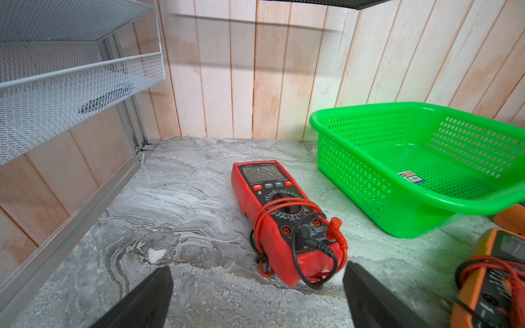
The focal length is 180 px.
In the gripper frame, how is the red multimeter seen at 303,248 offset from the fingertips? It's 42mm to the right, 50mm down and 56mm forward.
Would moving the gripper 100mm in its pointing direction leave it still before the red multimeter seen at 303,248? No.
